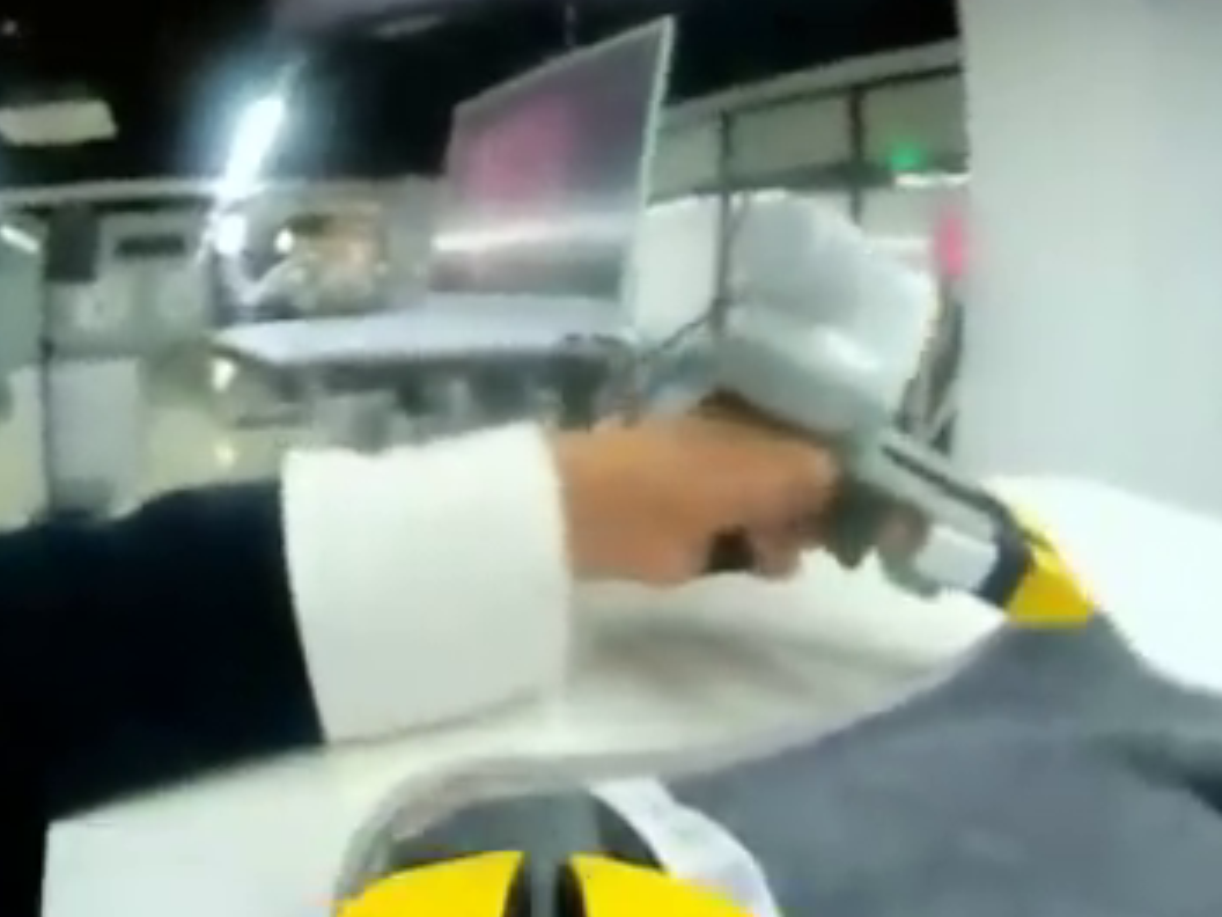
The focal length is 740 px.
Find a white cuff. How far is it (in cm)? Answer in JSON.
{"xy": [425, 550], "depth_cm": 21.7}
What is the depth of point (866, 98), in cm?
309.1
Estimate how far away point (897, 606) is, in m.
0.36
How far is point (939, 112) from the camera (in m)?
2.74
